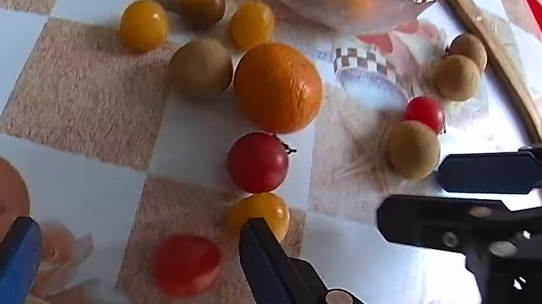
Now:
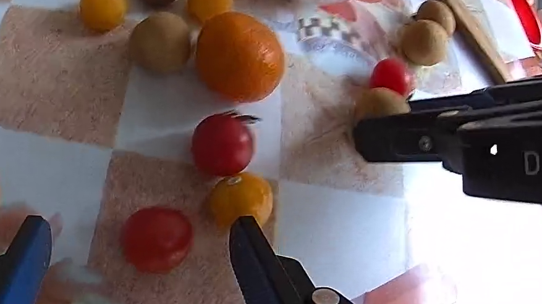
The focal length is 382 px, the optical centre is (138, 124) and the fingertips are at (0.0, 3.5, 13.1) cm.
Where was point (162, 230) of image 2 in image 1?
[191, 257]
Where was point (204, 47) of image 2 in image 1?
[244, 75]
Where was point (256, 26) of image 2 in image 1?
[297, 58]
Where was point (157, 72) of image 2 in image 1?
[196, 98]
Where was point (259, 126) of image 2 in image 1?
[293, 156]
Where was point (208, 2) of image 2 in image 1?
[250, 29]
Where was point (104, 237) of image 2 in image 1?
[134, 259]
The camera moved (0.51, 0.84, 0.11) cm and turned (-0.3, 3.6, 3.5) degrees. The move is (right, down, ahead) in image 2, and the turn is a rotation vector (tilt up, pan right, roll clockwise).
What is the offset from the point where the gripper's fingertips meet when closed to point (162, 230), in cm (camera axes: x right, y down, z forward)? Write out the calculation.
Same point in image 1: (191, 257)
Lens distortion: too large to triangulate
Depth by eye ≈ 11.4 cm
Right of the camera = (x - centre x) · depth / focal length = (162 - 138) · 11.4 / 382 = 0.7 cm
Down from the camera = (y - centre y) · depth / focal length = (230 - 124) · 11.4 / 382 = 3.2 cm
Offset = (right, down, depth) - fingertips = (0.7, 3.2, 11.4) - (0.0, 3.5, 13.1) = (0.7, -0.3, -1.7) cm
Between the fingers? yes
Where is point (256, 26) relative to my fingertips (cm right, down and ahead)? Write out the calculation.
Same point in image 1: (297, 58)
Lens distortion: large, but it has little effect on this depth
Without the rotation = (297, 58) rotated by (0.3, -3.6, -3.5) degrees = (265, 49)
Disparity in y = 49 - 26 = 23 px
Pixels from centre = 49 - 124 = -75 px
Depth = (focal length · move down - pixels from centre · move ahead) / disparity = (382 · 0.84 - (-75) · 0.11) / 23 = (320.88 - (-8.25)) / 23 = 329.13 / 23 = 14.3 cm
Right of the camera ≈ 4.7 cm
Down from the camera ≈ -3.9 cm
Offset = (right, down, depth) - fingertips = (4.7, -3.9, 14.3) - (0.0, 3.5, 13.1) = (4.7, -7.4, 1.2) cm
Between the fingers? no
